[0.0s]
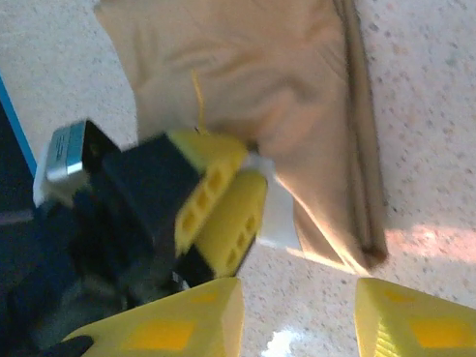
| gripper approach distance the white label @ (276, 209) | 0.13 m |
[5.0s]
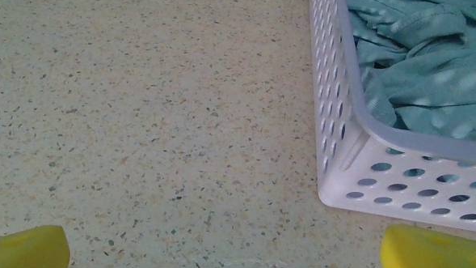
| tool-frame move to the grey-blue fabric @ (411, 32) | right by 0.15 m; up by 0.03 m; forward by 0.19 m |
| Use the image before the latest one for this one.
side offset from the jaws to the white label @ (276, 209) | left by 0.01 m |
